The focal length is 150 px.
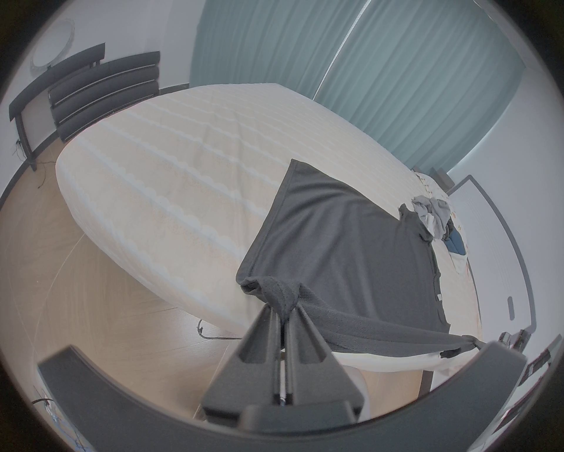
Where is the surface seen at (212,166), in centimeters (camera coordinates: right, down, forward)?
(-12.5, -10.8, 25.5)

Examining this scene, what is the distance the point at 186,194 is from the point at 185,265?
10.7cm

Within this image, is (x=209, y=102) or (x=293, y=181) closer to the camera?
(x=293, y=181)

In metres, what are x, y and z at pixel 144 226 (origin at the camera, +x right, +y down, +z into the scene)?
(-0.180, 0.001, 0.160)

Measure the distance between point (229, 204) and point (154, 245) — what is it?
12.2cm

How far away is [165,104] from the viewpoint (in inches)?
12.26

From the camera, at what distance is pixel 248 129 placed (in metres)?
0.369

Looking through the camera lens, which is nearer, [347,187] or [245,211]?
[245,211]

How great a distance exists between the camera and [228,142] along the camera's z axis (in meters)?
0.307

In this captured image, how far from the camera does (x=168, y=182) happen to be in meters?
0.203

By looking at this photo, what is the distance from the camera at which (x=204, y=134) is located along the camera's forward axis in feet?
0.962

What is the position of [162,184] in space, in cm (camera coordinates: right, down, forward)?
(-18.6, -6.5, 19.7)

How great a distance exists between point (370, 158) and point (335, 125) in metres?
0.296

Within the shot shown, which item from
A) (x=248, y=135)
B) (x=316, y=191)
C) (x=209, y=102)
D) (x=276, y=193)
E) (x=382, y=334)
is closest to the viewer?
(x=382, y=334)

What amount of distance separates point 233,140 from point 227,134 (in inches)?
1.09

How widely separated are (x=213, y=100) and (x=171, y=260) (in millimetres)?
561

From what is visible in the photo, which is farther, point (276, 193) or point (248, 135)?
point (248, 135)

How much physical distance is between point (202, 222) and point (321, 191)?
0.241 meters

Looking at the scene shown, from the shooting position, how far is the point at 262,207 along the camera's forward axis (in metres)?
0.248

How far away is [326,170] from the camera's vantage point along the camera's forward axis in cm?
39.2

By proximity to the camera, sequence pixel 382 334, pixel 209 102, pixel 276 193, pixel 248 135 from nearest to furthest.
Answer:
pixel 382 334
pixel 276 193
pixel 248 135
pixel 209 102

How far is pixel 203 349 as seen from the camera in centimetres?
39.5

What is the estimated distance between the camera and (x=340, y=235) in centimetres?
27.2
